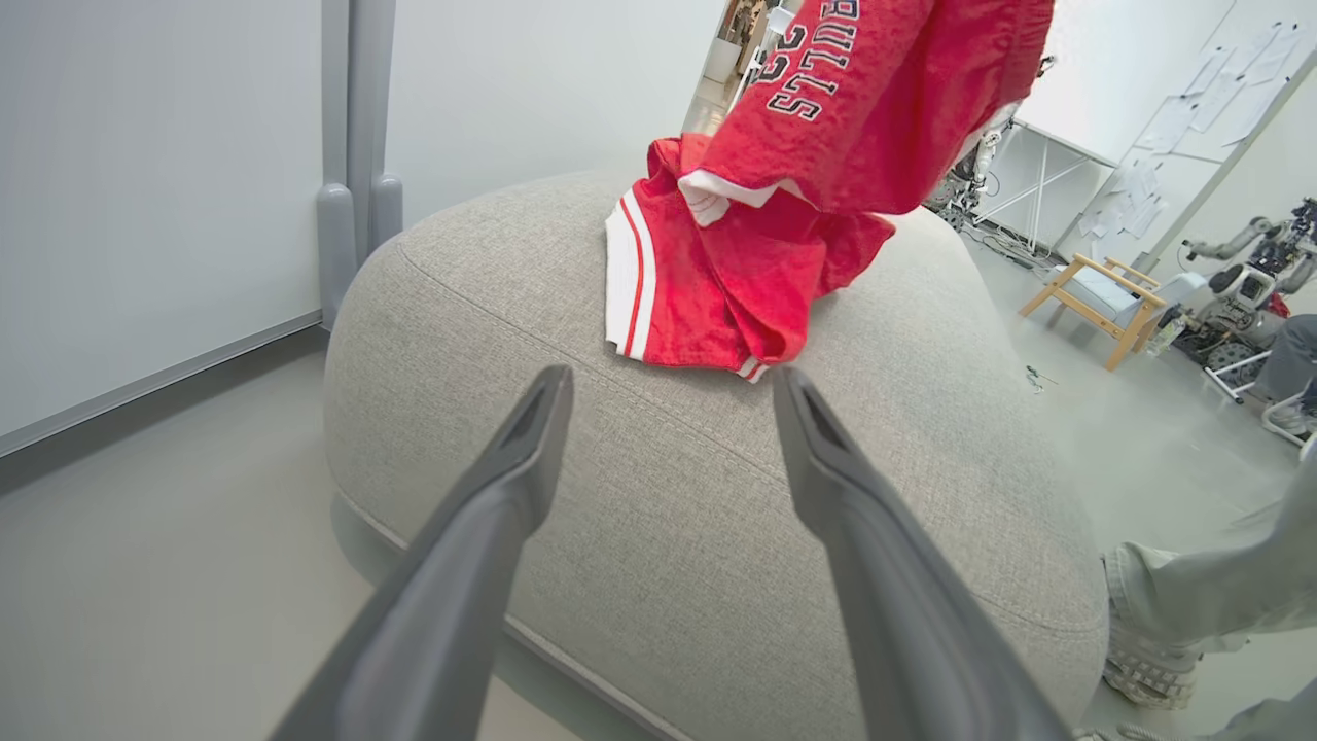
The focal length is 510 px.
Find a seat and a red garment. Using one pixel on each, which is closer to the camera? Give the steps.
Seat: at (1113, 300), depth ≈ 224.2 cm
Red garment: at (743, 233), depth ≈ 30.3 cm
Comparison: 30.3 < 224.2
Answer: red garment
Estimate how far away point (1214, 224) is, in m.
2.512
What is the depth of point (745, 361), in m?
0.282
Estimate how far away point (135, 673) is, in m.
0.345
